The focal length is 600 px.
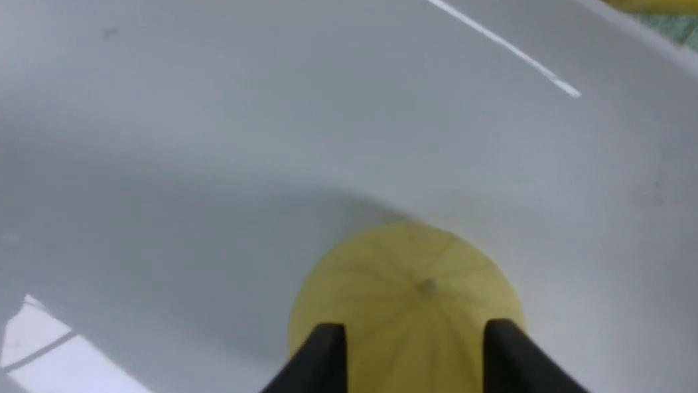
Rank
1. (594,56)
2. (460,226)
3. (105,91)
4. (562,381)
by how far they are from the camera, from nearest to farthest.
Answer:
(562,381) < (594,56) < (460,226) < (105,91)

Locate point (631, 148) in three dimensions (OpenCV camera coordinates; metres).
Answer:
(0.069, -0.012, 0.144)

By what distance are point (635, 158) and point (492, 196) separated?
0.036 m

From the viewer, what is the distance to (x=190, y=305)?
18.1 cm

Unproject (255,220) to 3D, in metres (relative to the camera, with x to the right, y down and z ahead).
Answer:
(-0.027, 0.007, 0.176)

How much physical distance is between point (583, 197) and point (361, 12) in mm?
76

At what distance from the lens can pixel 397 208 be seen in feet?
0.543

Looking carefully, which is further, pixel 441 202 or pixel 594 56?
pixel 441 202

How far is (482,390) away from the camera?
0.374 feet

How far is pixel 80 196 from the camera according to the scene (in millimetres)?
190

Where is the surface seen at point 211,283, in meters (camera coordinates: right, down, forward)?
(-0.040, 0.026, 0.179)

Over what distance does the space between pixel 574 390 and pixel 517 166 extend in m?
0.081

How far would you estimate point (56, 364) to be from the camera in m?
0.192

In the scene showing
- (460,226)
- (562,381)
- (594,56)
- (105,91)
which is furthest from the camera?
(105,91)

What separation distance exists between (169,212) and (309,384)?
10.7 centimetres

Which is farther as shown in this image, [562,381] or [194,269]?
[194,269]

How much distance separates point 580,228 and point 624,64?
1.66 inches

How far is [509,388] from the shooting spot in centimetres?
9.3

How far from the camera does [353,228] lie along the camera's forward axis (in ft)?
0.555

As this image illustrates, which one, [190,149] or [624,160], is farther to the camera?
[190,149]

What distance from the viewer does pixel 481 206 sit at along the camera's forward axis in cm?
16.0

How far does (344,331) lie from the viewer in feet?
0.372

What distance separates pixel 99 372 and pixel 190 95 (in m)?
0.089
